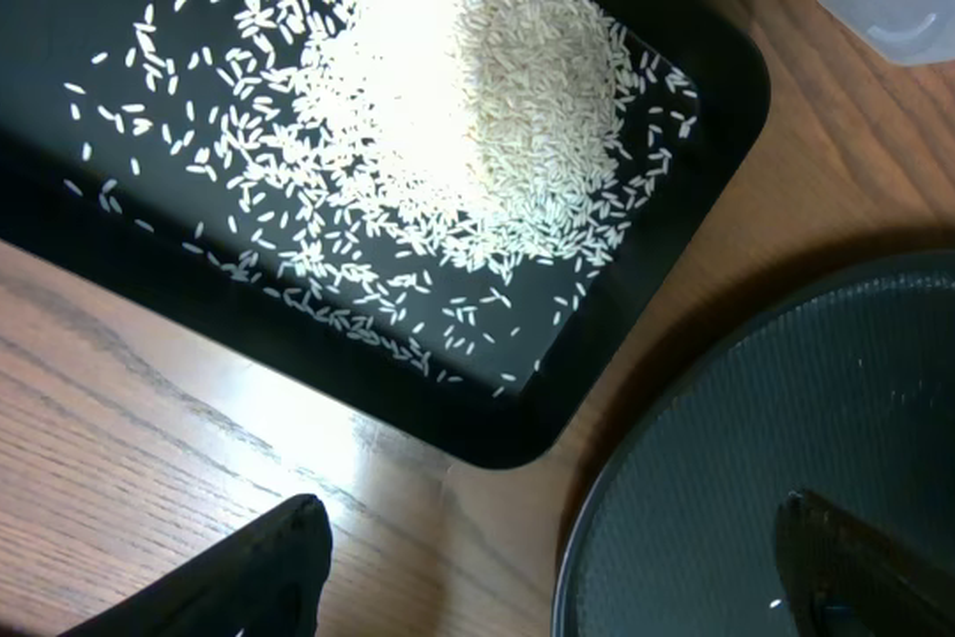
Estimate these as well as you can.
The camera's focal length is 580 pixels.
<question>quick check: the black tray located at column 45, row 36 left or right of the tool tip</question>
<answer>Left.</answer>
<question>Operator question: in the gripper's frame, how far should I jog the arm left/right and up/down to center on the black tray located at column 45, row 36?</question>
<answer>Left 175 millimetres, up 73 millimetres.</answer>
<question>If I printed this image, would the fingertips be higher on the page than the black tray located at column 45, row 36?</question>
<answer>No.</answer>
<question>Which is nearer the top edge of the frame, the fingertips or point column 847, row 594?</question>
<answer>The fingertips.</answer>
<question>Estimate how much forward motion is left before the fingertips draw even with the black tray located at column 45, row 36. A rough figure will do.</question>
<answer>Around 149 millimetres.</answer>
